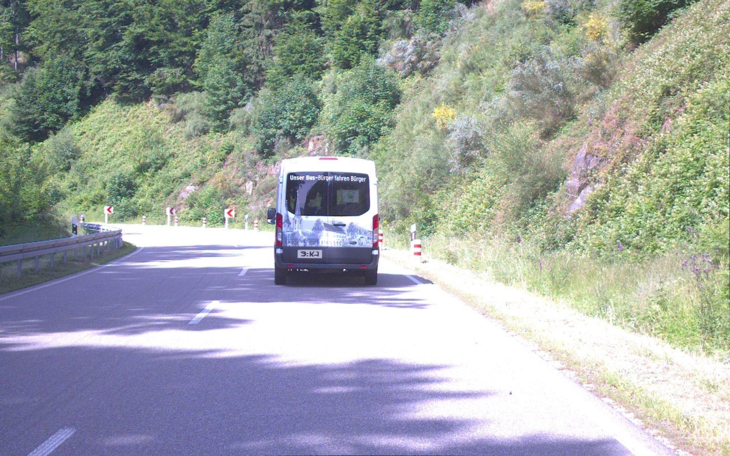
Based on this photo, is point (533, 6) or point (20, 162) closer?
point (20, 162)

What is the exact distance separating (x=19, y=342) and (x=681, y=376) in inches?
291

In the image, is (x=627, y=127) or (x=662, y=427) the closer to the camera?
(x=662, y=427)

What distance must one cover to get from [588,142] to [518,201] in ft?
12.1

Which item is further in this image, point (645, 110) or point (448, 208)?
point (448, 208)

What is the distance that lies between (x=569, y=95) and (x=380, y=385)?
28.5 m

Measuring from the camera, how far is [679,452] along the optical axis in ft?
27.2

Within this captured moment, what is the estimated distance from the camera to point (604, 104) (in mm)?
36894

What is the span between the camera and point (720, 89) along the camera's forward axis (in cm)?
2595

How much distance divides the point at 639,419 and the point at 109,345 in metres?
6.54

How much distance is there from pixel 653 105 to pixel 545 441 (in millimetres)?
22483

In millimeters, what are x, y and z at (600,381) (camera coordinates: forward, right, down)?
(11415, 2087, 1379)

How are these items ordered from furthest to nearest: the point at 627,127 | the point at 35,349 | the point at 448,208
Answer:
1. the point at 448,208
2. the point at 627,127
3. the point at 35,349

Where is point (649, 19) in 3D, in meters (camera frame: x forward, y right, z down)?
(41.03, 9.03, -6.38)

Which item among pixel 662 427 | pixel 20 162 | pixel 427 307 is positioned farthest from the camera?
pixel 20 162

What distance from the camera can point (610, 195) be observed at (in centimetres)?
2896

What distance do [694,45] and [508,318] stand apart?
1656 cm

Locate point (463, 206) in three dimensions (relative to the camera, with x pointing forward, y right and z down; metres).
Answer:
(50.64, 3.91, -0.65)

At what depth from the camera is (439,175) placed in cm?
5762

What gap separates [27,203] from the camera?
50.7 m

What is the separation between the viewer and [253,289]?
2359 centimetres

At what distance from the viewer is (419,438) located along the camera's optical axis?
8627 millimetres

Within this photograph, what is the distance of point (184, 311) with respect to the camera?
61.5ft
